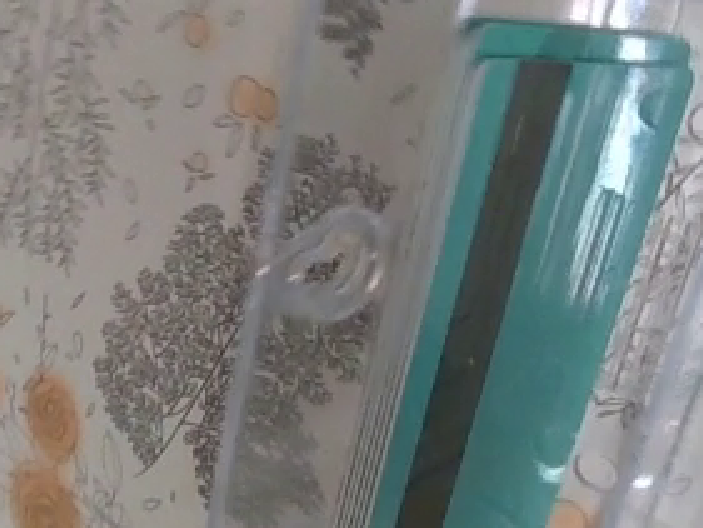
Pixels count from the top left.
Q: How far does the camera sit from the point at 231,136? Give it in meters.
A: 0.263
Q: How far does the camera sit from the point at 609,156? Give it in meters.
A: 0.139
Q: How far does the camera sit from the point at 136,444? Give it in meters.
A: 0.307
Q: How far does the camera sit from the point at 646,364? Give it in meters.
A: 0.212
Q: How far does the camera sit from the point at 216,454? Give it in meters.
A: 0.288
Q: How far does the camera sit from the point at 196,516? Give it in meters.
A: 0.298
